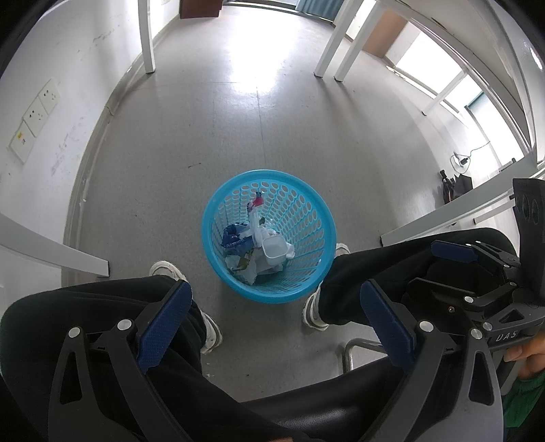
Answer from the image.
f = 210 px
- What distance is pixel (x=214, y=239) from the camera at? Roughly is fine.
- About 0.42 m from the camera.
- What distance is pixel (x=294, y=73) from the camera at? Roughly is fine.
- About 1.01 m from the camera.
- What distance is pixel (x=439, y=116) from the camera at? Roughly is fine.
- About 1.56 m from the camera.
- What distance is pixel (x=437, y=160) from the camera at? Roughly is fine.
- About 1.13 m from the camera.
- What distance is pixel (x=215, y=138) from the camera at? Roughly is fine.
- About 0.73 m from the camera.
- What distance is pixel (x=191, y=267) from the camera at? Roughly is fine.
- About 0.57 m from the camera.
